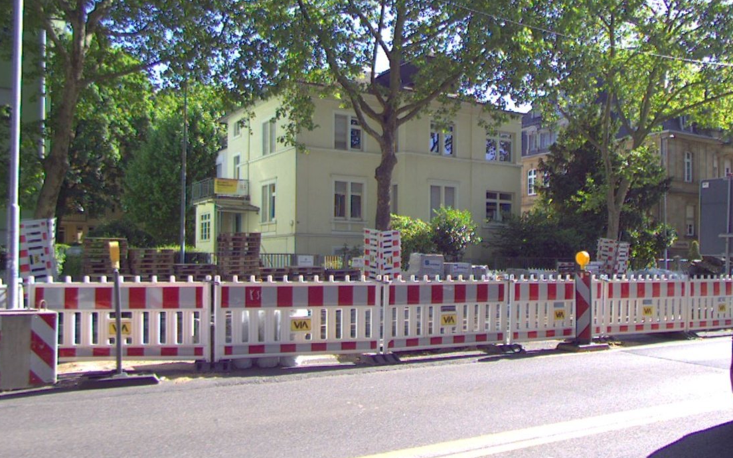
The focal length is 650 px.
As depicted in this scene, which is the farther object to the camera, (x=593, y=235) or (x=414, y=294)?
(x=593, y=235)

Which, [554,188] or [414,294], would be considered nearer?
[414,294]

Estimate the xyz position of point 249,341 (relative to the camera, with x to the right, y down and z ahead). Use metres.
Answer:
(-1.45, 1.33, 8.01)

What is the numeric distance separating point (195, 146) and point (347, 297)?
45.5m

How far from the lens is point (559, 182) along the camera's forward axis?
37.7 meters

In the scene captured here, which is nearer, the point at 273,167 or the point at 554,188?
the point at 273,167

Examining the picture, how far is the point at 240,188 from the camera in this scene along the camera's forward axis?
38.1 m

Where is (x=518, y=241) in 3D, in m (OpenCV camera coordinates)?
(7.98, 0.64, 34.52)

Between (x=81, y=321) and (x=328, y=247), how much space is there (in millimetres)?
17572

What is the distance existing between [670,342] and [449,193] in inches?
1048

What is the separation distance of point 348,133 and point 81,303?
28.1 meters

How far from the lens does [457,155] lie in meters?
36.9

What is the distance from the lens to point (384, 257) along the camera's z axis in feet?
81.4

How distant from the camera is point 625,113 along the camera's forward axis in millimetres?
36210

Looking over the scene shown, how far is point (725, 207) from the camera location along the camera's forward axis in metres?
14.0

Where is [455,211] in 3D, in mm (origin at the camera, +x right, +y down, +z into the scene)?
(4231, -795, 31076)

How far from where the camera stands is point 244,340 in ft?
26.2

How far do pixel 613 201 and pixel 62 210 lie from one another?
64.1 meters

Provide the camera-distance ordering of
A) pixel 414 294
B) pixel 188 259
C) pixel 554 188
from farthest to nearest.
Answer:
pixel 554 188
pixel 188 259
pixel 414 294

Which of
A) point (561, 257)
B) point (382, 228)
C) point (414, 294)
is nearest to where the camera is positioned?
point (414, 294)

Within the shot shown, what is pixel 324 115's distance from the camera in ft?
113

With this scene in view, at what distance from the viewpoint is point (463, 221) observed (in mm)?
37201

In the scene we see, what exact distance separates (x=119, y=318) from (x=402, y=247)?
14760 mm
